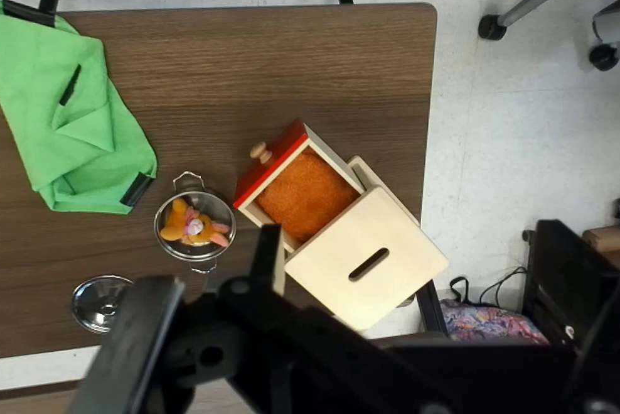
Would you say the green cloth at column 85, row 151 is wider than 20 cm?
no

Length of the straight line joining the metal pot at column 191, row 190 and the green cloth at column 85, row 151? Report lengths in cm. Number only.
12.4

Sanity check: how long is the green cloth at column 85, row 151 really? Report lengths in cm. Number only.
22.1

